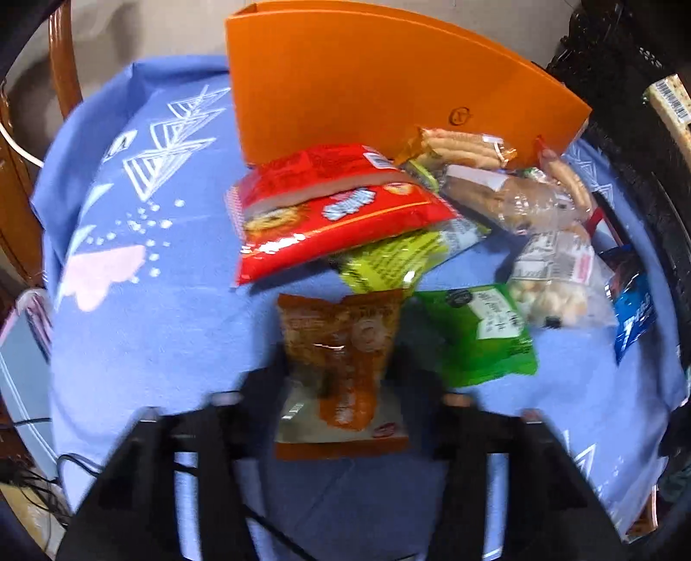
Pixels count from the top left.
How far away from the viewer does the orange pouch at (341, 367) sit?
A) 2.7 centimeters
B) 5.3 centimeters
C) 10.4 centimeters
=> C)
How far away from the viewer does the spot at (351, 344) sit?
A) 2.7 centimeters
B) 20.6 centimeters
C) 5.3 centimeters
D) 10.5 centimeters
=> D)
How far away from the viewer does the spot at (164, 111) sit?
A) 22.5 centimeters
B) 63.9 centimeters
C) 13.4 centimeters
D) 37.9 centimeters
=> A)
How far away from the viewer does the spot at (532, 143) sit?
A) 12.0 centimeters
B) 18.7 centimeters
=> B)
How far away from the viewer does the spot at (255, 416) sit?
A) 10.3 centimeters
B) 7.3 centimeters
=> B)
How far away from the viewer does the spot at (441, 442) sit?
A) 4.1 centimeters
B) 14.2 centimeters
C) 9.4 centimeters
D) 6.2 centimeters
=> D)
